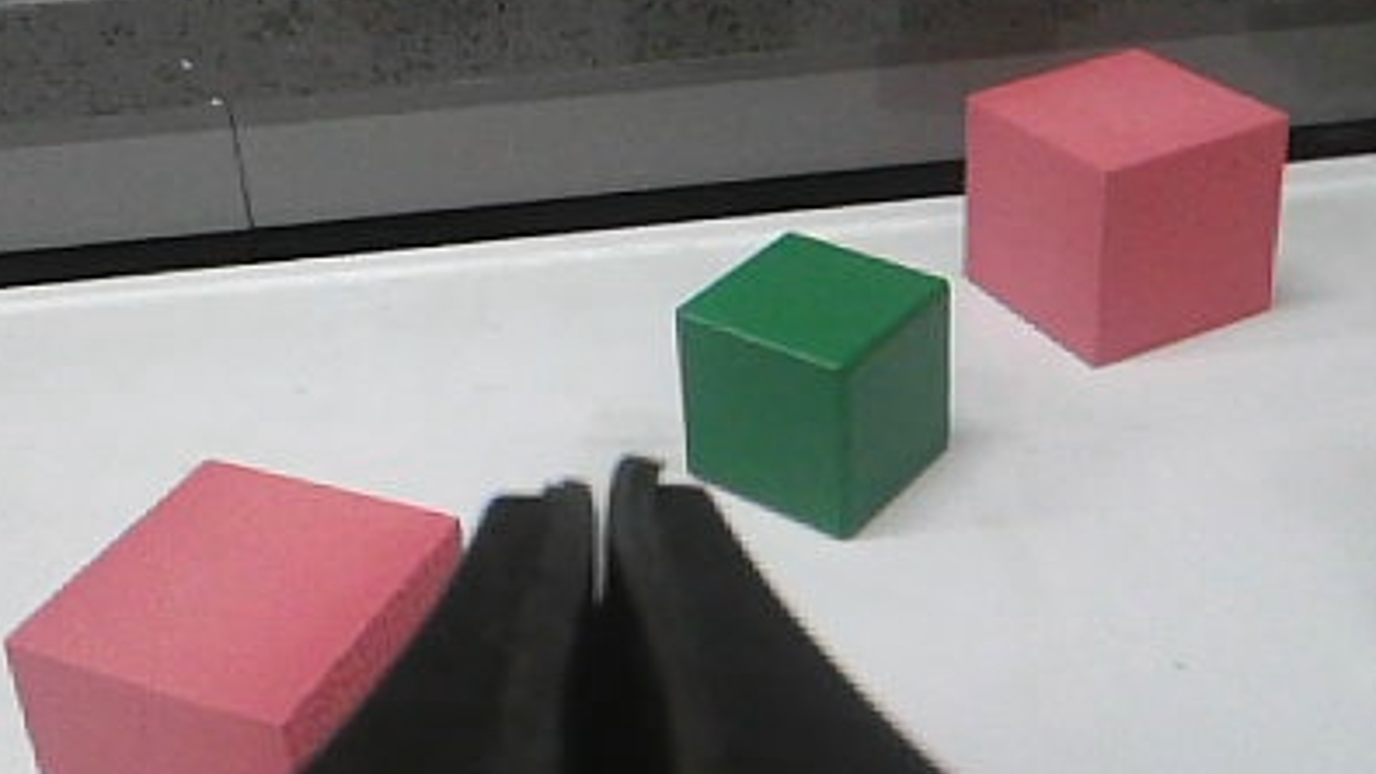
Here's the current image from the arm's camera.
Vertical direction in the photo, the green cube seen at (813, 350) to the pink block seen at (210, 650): down.
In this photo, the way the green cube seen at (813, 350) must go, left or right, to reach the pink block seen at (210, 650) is left.
